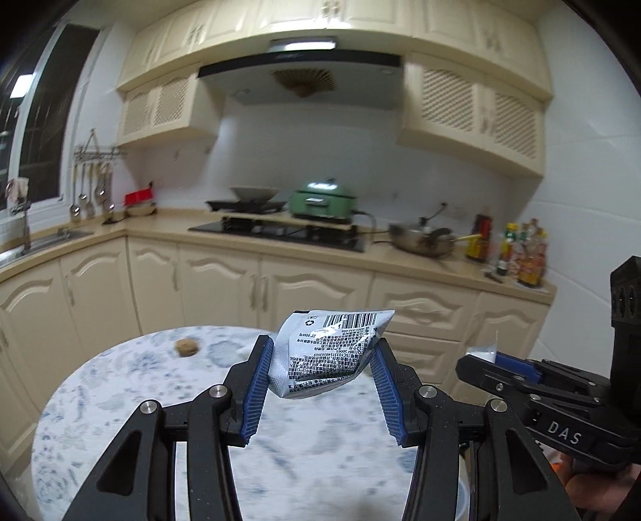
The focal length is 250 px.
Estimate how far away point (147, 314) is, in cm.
112.2
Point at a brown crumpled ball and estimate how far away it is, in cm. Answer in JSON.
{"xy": [186, 348], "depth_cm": 38.1}
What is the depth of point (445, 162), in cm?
112.1
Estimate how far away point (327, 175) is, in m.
1.304
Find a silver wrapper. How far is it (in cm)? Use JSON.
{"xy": [329, 353], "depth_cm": 10.8}
